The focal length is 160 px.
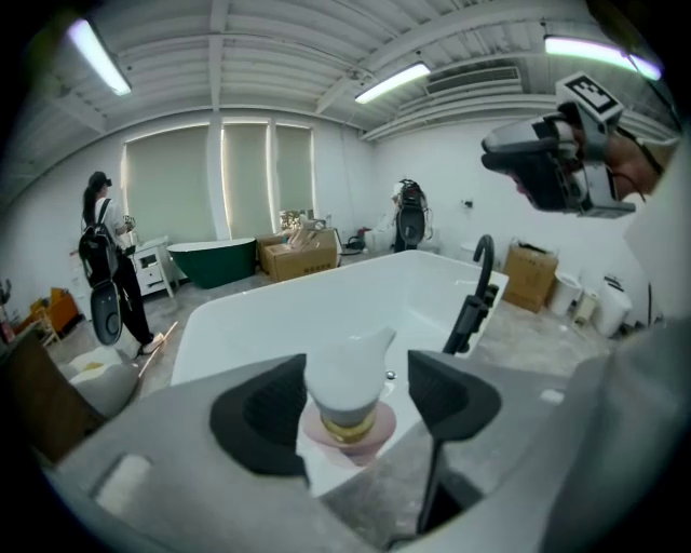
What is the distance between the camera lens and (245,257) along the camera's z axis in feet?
6.945

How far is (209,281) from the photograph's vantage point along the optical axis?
183.7cm

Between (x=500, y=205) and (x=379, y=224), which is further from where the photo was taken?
(x=379, y=224)

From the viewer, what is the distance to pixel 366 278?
1015 millimetres

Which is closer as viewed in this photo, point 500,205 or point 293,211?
point 500,205

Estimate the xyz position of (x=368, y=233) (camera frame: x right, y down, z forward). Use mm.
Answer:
(314, -784, 3324)

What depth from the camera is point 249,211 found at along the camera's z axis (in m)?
2.548

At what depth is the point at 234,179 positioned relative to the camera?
221.2cm

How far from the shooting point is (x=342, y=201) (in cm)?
353.6

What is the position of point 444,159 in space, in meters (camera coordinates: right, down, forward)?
(1.618, -2.011, 2.365)

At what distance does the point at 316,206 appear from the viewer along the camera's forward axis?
3.227m

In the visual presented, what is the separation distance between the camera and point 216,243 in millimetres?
2028

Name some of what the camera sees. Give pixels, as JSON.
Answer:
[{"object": "bottle", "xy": [347, 378]}]

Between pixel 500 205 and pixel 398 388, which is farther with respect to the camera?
pixel 500 205

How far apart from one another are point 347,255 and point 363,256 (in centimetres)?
32.8

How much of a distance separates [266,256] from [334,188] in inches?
85.22

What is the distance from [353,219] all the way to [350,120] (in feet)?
7.281

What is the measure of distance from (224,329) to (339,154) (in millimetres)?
3789
